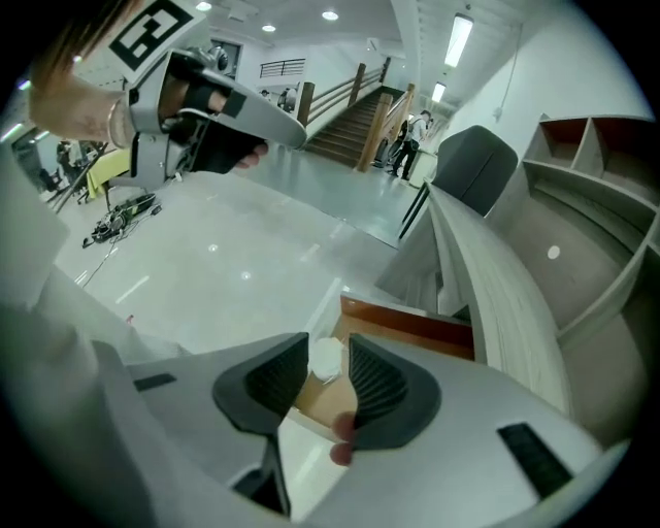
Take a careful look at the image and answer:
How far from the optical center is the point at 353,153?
2.494 m

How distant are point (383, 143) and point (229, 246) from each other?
3.673m

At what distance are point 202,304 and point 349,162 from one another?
9.241 ft

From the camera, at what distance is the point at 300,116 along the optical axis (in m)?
2.142

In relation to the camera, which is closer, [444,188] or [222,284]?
[444,188]

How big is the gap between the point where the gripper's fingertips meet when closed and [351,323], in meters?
0.180

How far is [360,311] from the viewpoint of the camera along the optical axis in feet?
0.842

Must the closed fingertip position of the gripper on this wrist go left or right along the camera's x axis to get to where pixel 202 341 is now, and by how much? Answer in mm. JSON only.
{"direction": "left", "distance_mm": 575}

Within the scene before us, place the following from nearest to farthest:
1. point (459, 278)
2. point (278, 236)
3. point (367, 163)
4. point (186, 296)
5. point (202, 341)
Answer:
point (459, 278)
point (202, 341)
point (186, 296)
point (278, 236)
point (367, 163)

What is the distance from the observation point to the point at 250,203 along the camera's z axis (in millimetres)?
1336

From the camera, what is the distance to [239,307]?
2.334 feet

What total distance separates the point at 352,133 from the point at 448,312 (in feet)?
12.096

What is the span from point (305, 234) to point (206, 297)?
0.812 m

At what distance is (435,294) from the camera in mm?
658

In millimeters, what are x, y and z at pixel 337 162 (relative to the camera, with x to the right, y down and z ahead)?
(155, -1689, 2454)

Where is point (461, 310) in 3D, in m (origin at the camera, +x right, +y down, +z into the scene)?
(0.188, 0.074, 0.174)

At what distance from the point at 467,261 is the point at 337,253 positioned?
1005 millimetres

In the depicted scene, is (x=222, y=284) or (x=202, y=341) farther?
(x=222, y=284)

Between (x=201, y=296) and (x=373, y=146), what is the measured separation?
275.1 cm

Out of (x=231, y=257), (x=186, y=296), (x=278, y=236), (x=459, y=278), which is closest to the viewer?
(x=459, y=278)

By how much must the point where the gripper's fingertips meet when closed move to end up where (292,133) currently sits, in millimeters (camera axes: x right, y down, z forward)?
(-25, -162, 4)

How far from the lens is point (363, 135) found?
2648 mm

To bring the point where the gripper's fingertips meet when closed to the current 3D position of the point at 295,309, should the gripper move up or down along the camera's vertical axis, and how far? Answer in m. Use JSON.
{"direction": "down", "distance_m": 0.220}

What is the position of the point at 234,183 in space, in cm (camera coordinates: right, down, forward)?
(-101.1, -81.3, 141.5)

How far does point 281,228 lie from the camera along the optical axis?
3.974ft

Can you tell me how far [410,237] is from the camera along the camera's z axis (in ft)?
2.425

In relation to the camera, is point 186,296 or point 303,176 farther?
point 303,176
